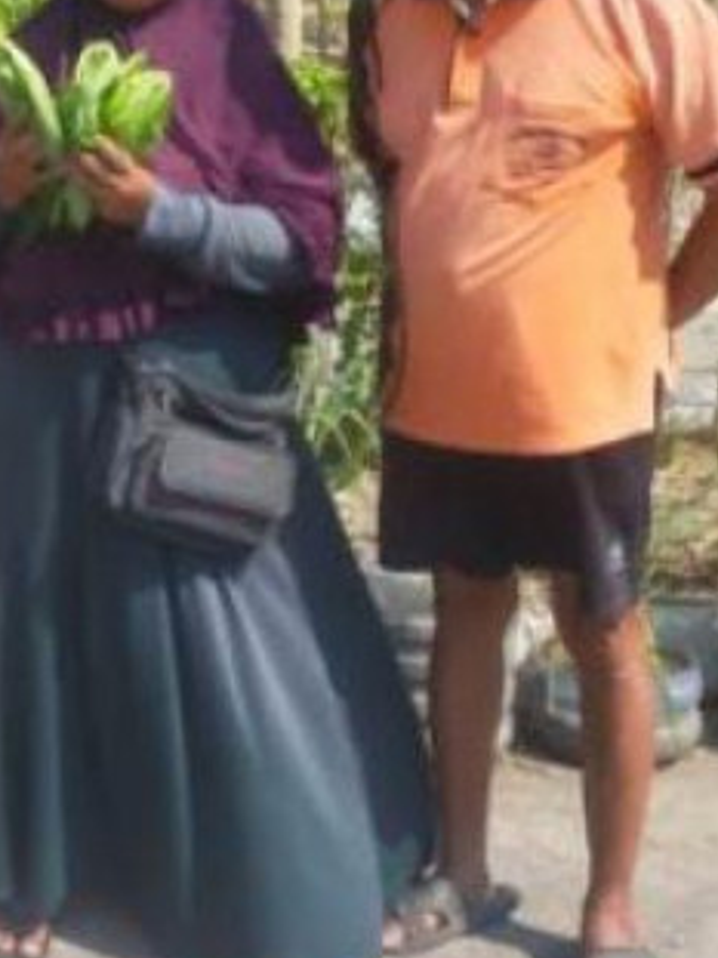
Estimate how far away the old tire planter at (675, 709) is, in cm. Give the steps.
Opposite edges: (514, 704), (703, 707)
Real size ≈ 36.3 cm
Size in pixels = √((703 - 514)² + (707 - 704)²) = 189 px
Focal length ≈ 2520 px
Distance from the camera = focal length × real size / size in pixels = 2520 × 36.3 / 189 = 484.0 cm
